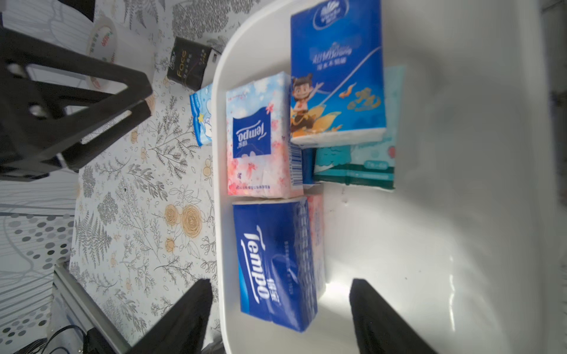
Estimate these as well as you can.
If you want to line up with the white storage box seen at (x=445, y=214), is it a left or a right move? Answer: right
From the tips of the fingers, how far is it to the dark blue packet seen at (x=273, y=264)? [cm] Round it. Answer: about 3 cm
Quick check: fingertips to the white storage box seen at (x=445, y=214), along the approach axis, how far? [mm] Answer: about 46 mm
